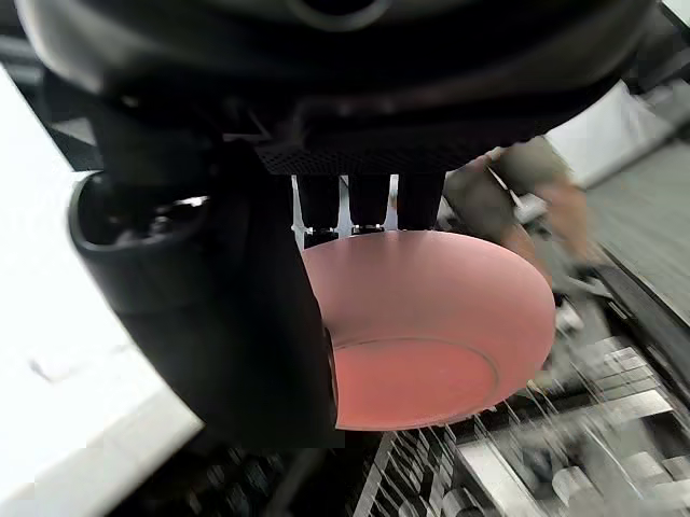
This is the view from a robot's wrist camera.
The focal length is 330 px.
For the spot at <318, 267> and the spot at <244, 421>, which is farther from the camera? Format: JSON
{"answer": "spot at <318, 267>"}
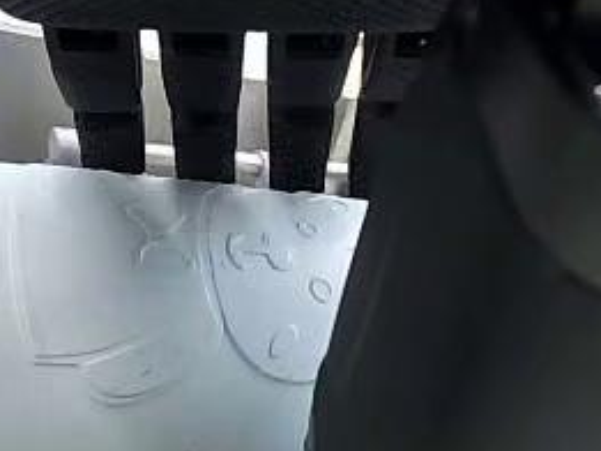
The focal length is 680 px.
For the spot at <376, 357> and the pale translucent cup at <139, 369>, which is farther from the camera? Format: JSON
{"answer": "pale translucent cup at <139, 369>"}
